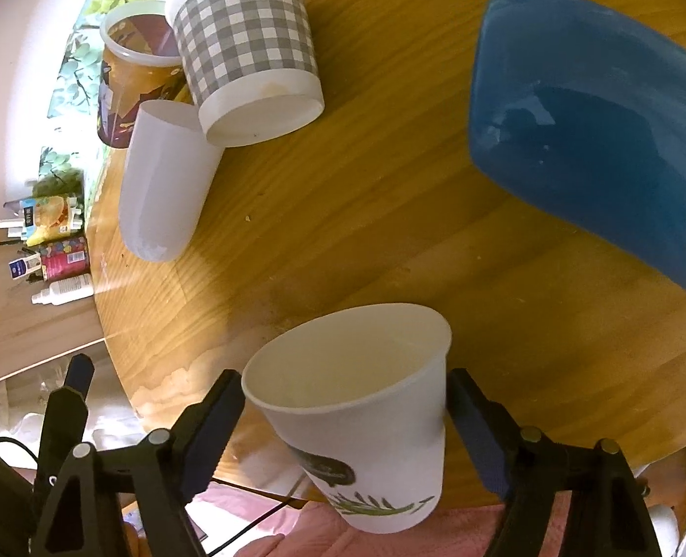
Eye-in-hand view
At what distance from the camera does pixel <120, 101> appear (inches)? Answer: 5.5 in
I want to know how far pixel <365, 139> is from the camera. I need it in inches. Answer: 4.7 in
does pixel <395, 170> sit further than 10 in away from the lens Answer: No
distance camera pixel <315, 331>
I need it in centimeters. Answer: 12.9 cm
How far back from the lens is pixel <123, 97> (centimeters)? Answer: 13.8 cm
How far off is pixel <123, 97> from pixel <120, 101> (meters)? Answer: 0.006 m
